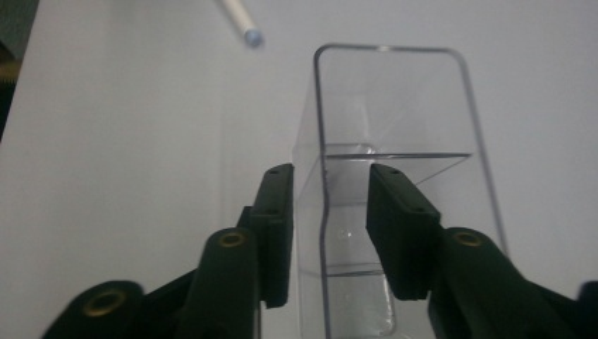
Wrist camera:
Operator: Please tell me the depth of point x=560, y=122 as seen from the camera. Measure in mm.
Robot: 248 millimetres
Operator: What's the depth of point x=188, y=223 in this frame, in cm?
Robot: 19.2 centimetres
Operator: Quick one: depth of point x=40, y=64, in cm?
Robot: 20.8 centimetres
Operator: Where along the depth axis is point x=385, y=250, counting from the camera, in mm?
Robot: 84 millimetres
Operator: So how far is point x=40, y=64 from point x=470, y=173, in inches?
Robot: 12.3 inches
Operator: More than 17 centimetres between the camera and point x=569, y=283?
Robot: yes
